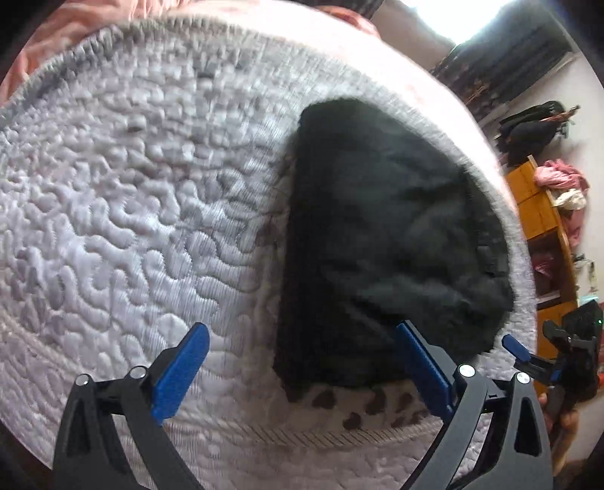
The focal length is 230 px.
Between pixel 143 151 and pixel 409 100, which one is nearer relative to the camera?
pixel 143 151

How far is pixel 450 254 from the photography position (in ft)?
0.494

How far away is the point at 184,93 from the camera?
198 mm

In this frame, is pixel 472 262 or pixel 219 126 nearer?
pixel 472 262

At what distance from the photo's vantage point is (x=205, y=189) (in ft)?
0.600

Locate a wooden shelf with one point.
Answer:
(544, 218)

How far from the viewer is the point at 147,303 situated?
0.142 m

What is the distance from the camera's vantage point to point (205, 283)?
0.537ft

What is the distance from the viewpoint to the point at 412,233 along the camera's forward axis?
14.1 cm

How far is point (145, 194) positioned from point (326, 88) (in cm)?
32.0

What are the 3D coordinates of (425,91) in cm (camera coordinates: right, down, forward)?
(46.7, -62.3, 61.3)

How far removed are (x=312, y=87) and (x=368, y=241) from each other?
11.86 inches

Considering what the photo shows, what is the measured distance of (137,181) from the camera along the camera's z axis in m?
0.158

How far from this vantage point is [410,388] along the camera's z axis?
0.668ft

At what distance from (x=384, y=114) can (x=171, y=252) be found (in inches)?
9.14

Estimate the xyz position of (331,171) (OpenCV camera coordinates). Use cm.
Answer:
(2.0, -5.8, 15.1)

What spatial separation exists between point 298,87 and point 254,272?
283mm

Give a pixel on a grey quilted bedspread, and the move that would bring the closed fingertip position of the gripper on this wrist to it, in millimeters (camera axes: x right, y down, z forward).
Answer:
(125, 210), offset (-147, -72, 18)

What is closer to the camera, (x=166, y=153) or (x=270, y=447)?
(x=270, y=447)
